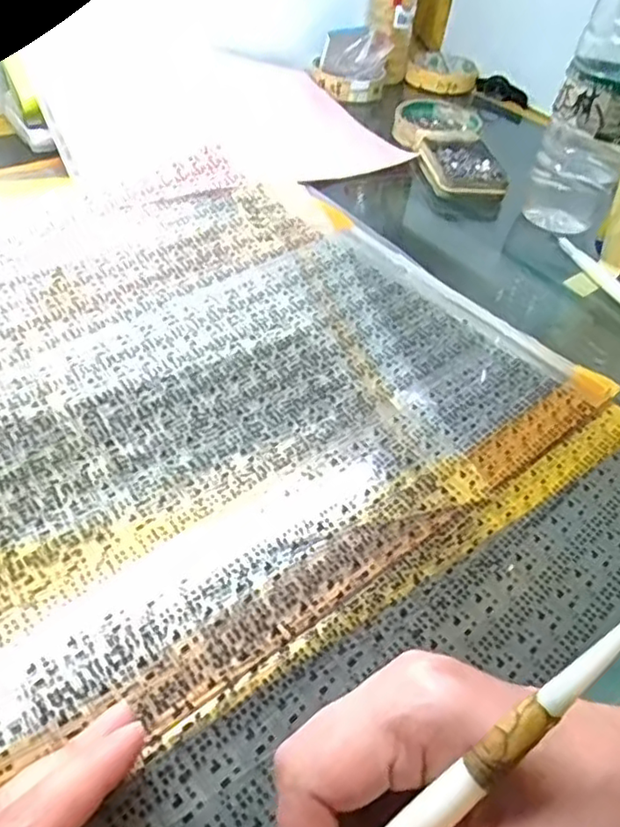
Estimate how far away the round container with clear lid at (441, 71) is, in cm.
75.0
